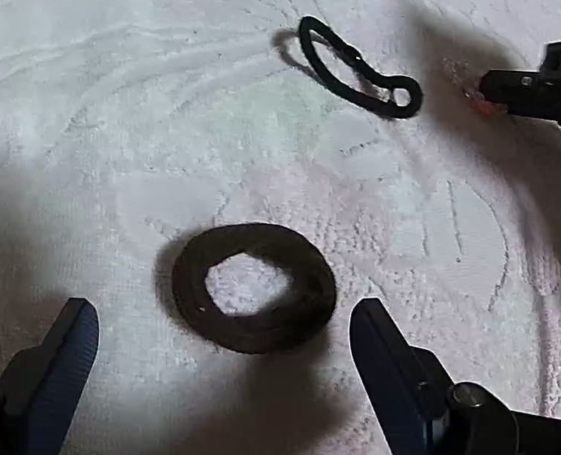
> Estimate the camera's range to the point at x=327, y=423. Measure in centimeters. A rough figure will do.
I'd estimate 13 centimeters.
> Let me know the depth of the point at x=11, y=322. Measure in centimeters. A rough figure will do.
Close to 12 centimeters.
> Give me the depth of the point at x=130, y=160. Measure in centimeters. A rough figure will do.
The point at x=130, y=160 sits about 15 centimeters away.
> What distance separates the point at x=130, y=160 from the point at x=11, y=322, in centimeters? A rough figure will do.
Around 7 centimeters, point to point.
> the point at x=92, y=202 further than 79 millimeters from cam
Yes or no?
Yes.
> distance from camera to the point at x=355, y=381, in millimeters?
135 millimeters.
